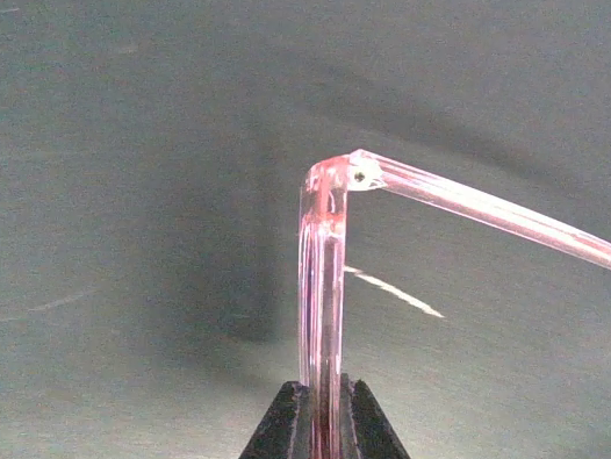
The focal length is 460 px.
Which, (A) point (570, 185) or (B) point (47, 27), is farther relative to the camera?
(A) point (570, 185)

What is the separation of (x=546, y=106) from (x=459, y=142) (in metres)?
0.034

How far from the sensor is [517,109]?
14.2 cm

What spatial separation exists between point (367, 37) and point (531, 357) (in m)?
0.112

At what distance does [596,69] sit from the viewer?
0.487 ft

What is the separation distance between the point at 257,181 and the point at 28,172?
56 mm

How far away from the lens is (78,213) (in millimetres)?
117

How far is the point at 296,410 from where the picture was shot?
0.077 m

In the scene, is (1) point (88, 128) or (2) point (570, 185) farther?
(2) point (570, 185)

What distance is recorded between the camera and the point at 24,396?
11.4cm

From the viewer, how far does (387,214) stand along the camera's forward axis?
0.133 m

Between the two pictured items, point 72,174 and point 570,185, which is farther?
point 570,185

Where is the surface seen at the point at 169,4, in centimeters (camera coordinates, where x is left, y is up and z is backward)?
(3.5, 5.9, -12.2)

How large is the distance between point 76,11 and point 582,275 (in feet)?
0.552

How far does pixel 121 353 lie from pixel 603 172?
0.160 m

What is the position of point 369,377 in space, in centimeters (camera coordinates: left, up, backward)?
(-1.9, -4.4, -13.2)

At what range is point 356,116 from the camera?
0.132 m

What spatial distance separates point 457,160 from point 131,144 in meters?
0.093

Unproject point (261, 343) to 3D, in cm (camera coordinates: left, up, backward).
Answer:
(1.2, -3.2, -12.6)

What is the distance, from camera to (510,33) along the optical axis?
142mm

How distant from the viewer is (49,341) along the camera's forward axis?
115mm
